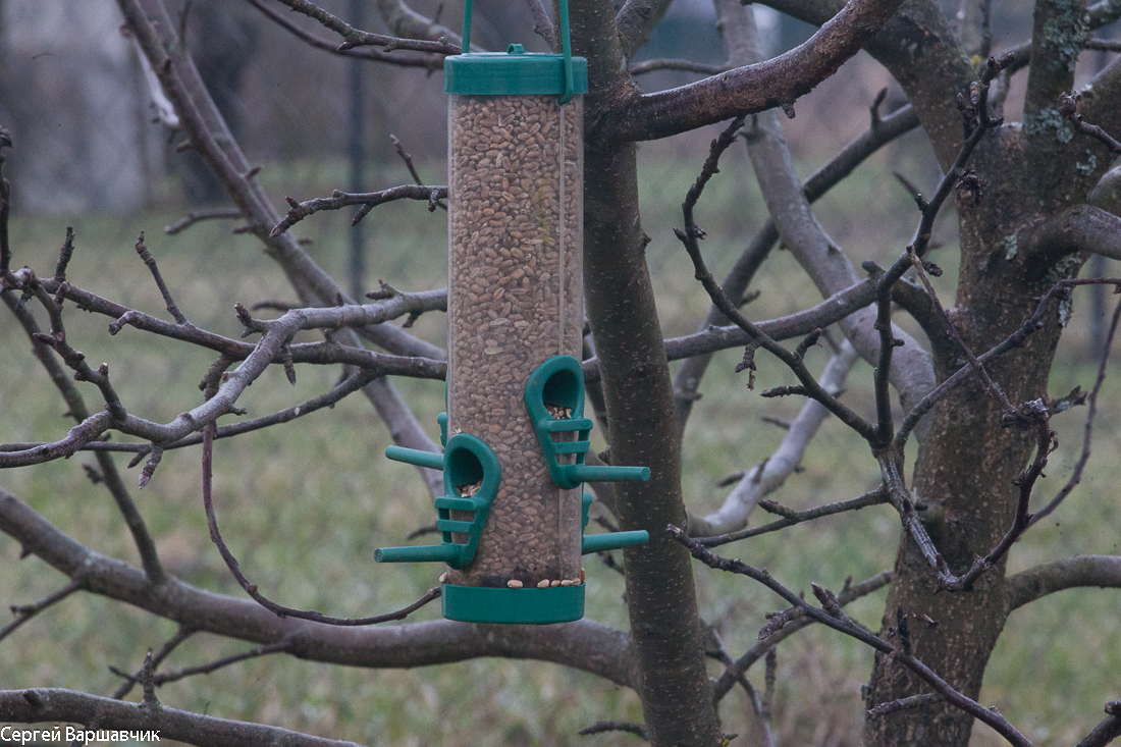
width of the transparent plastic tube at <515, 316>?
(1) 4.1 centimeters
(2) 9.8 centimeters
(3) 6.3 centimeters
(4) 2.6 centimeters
3

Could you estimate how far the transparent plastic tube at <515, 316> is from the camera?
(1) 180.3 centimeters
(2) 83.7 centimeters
2

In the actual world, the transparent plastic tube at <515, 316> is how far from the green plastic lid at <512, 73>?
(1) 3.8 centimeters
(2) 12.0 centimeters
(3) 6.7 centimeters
2

